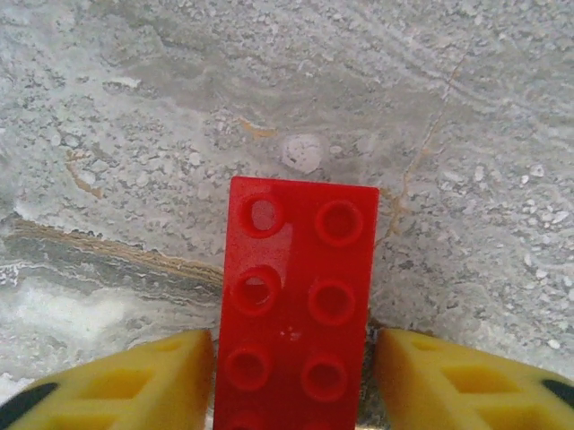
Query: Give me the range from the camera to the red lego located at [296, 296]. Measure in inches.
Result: Approx. 2.9 in.
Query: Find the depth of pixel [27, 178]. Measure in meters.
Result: Approx. 0.102 m.
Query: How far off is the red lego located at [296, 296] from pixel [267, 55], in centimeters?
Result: Approx. 6.2 cm.
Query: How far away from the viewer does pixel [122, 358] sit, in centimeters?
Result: Approx. 7.3 cm.
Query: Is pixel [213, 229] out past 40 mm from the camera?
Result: Yes.
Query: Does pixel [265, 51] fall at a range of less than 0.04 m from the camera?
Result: No.
